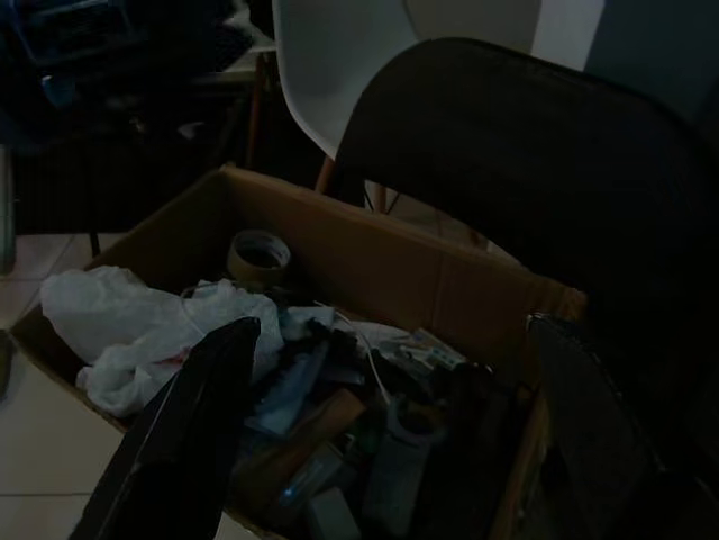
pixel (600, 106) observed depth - 0.405 m
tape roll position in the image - (260, 257)
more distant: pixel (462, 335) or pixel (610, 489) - pixel (462, 335)
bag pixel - (136, 321)
